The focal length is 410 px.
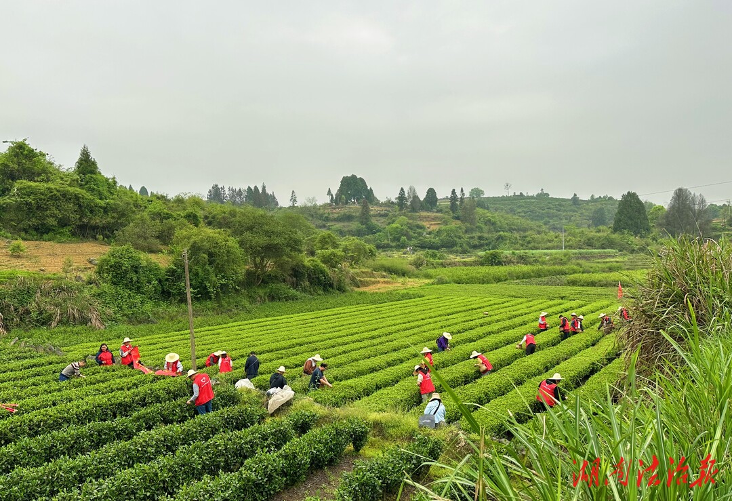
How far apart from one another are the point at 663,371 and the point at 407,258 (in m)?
68.4

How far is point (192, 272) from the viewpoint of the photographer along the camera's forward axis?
3192 centimetres

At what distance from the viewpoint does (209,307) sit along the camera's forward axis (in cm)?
3177

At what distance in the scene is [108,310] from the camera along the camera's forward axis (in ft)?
87.1

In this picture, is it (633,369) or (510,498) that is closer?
(510,498)

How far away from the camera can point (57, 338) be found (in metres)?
22.1

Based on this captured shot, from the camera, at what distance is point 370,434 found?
10055 millimetres

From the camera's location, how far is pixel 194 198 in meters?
60.9

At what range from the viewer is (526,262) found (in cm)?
6981

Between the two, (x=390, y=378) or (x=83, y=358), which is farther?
(x=83, y=358)

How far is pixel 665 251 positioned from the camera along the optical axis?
9156 mm

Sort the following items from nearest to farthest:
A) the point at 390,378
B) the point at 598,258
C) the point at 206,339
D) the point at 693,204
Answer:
the point at 390,378 → the point at 206,339 → the point at 693,204 → the point at 598,258

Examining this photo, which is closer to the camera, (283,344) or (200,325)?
(283,344)

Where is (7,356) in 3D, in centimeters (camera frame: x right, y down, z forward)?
(-1559, 463, 1784)

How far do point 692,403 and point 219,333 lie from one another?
942 inches

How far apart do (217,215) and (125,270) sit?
26.3m

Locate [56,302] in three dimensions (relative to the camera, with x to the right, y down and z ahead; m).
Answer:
(-18.75, 3.12, 24.84)

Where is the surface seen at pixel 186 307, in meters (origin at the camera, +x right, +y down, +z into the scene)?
(-13.52, 4.28, 30.80)

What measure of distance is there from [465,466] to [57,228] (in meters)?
47.0

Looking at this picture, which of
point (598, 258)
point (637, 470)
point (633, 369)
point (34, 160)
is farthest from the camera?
point (598, 258)

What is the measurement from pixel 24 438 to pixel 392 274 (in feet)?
182

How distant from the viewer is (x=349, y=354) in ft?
58.6

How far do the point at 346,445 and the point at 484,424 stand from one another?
10.7 feet
